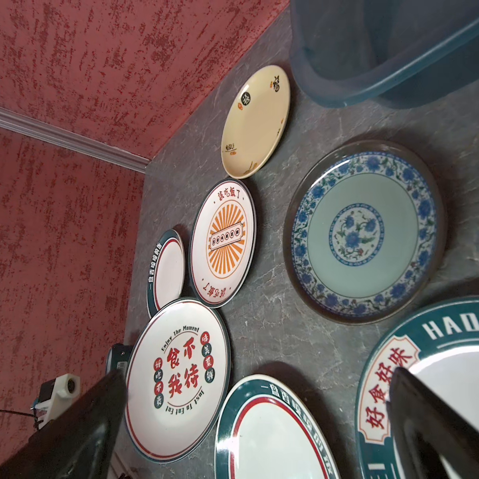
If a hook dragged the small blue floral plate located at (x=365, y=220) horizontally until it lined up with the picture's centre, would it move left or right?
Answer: left
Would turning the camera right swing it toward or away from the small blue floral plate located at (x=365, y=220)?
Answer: toward
